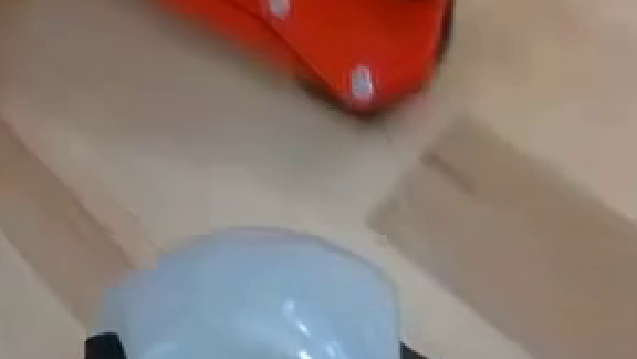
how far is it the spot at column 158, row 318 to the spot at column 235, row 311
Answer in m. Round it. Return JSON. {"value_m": 0.01}
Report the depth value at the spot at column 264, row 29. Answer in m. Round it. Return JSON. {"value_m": 0.23}
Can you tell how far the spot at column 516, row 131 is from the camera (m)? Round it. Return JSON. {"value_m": 0.23}
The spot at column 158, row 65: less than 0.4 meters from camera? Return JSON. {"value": true}
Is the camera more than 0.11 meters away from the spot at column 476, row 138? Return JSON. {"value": true}
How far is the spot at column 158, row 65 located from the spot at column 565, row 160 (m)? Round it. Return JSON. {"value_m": 0.15}
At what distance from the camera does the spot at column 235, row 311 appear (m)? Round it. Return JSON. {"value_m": 0.09}
